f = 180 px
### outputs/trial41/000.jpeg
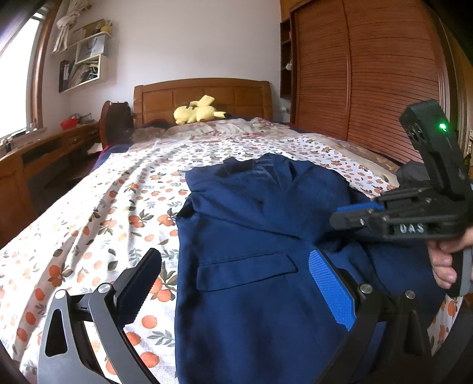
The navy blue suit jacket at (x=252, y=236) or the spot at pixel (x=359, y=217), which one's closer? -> spot at pixel (x=359, y=217)
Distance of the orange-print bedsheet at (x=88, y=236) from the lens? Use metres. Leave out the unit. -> 0.269
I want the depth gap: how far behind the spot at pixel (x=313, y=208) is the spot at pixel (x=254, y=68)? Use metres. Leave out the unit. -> 1.351
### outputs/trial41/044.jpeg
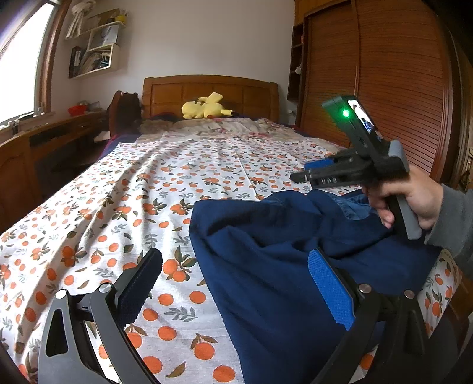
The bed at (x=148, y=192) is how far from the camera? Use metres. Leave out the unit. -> 0.426
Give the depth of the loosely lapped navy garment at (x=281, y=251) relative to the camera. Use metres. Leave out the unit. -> 0.241
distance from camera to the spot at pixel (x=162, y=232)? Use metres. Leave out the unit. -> 0.306
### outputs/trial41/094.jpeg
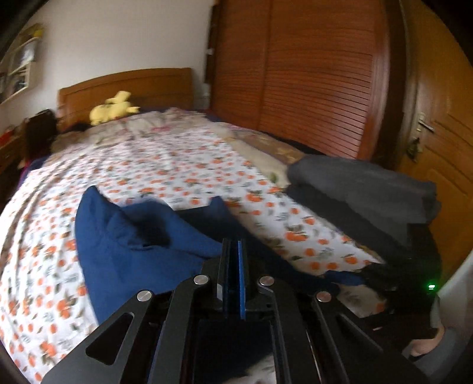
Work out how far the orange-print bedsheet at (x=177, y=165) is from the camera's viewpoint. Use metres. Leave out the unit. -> 0.635
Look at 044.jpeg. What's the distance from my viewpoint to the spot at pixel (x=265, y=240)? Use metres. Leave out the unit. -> 0.274
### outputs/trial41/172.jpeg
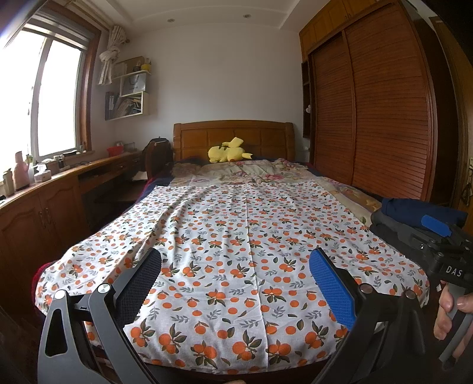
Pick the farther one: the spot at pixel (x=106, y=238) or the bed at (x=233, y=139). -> bed at (x=233, y=139)
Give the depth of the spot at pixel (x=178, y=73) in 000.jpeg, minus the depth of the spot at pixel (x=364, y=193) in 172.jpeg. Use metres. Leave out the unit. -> 0.634
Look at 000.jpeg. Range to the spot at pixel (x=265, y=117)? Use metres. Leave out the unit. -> 1.872
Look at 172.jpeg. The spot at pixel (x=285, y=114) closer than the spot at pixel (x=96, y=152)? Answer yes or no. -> No
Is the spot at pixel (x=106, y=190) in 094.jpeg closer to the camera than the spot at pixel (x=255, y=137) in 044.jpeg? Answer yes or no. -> Yes
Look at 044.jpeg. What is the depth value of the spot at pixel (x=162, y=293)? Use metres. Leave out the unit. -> 0.201
